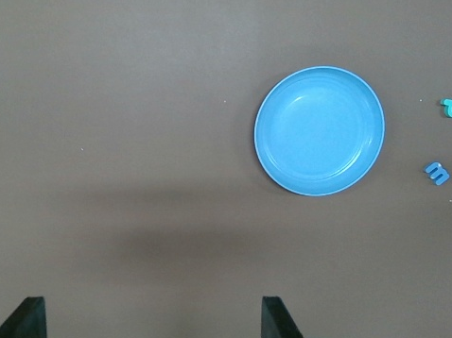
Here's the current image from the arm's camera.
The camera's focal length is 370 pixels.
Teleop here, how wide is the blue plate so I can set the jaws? 19.6 cm
